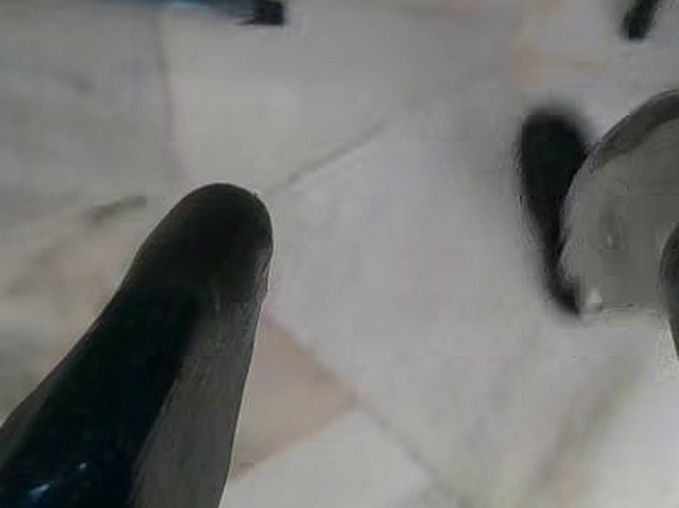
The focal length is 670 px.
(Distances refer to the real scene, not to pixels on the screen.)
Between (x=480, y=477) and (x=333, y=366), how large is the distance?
15.7 cm

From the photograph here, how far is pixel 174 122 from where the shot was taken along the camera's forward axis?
22.54 inches

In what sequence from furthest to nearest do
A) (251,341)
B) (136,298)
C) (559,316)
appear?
(559,316), (251,341), (136,298)

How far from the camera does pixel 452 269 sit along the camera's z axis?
56.6 centimetres

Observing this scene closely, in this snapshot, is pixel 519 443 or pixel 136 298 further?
pixel 519 443

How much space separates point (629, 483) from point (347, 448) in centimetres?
24.2

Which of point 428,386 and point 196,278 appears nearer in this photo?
point 196,278

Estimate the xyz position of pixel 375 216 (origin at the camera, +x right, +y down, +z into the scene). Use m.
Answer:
(0.032, -0.032, 0.570)

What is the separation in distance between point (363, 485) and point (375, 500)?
1.7cm

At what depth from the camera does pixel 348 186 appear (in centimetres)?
56.9

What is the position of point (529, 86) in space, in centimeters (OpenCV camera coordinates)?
(15.7, -13.9, 53.7)

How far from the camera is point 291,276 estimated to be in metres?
0.58

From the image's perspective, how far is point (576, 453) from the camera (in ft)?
1.83

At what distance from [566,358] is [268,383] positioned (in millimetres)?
254

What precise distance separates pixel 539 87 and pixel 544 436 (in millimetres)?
294

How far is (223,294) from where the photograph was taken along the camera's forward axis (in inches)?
3.13

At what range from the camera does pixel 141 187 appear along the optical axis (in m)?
0.58

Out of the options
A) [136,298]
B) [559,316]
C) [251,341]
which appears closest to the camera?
[136,298]

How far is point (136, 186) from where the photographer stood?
58.3 centimetres

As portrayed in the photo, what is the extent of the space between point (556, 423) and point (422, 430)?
114mm

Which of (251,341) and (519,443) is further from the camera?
(519,443)

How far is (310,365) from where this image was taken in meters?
0.59

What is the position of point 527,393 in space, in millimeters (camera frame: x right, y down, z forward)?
(160, 119, 562)
